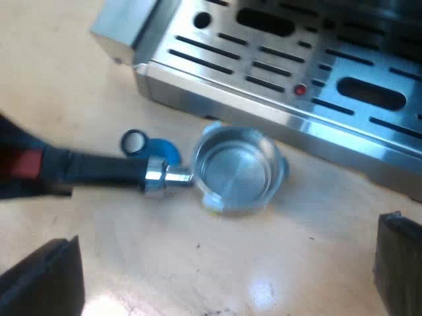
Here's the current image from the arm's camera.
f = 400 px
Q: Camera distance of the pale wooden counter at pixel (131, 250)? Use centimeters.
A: approx. 38.2 centimeters
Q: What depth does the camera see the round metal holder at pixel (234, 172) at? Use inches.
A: approx. 12.2 inches
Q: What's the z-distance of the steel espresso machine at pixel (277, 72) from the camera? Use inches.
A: approx. 13.9 inches
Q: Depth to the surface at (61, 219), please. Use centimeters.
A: approx. 40.3 centimeters
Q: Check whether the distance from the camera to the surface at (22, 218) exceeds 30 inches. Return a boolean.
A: false
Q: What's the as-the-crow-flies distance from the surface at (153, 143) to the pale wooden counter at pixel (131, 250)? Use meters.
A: approx. 0.105 meters
